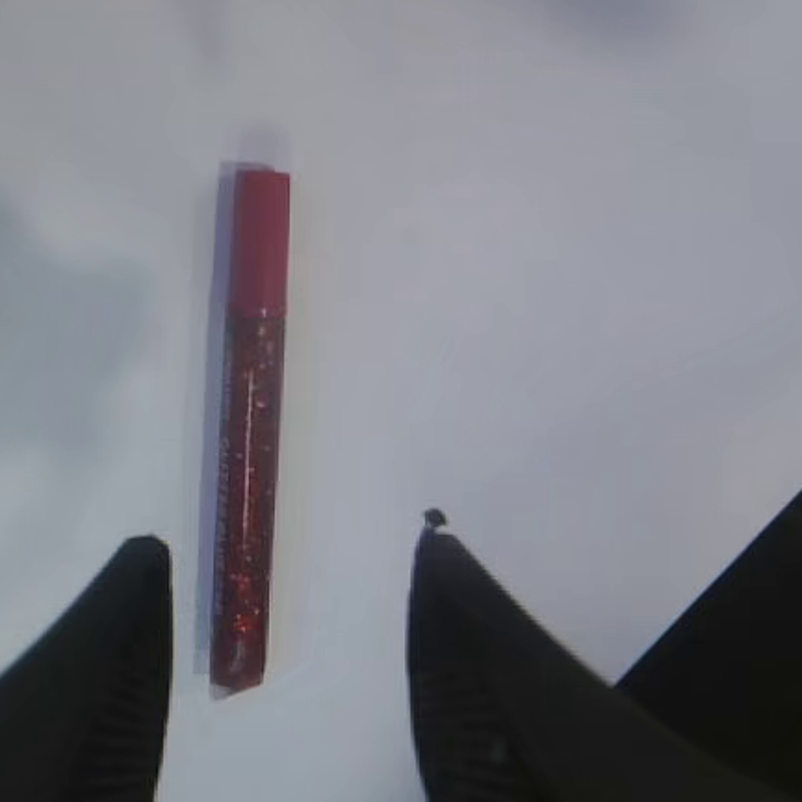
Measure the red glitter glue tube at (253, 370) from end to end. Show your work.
True span ≈ 12.6 cm
Edge pixels: (236, 689), (264, 168)
Apparent span = √((264 − 236)² + (689 − 168)²) = 522 px
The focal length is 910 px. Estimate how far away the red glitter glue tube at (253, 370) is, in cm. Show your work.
Depth = focal length × true span / apparent span = 910 × 12.6 / 522 = 22.0 cm
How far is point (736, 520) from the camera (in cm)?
25.6
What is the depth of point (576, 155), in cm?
21.9
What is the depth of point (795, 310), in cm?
24.2
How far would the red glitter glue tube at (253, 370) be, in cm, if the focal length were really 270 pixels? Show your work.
Depth = focal length × true span / apparent span = 270 × 12.6 / 522 = 6.5 cm
